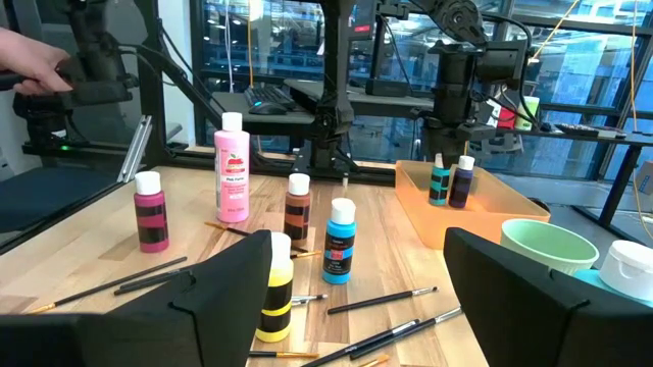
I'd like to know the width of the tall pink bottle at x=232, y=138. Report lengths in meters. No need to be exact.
0.05m
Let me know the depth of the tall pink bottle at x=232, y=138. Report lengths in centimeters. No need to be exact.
46cm
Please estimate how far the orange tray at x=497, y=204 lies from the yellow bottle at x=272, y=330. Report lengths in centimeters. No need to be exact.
48cm
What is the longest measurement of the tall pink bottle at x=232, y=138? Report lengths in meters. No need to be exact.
0.16m
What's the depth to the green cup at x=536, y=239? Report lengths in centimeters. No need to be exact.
35cm
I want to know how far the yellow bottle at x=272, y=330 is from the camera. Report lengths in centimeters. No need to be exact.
30cm
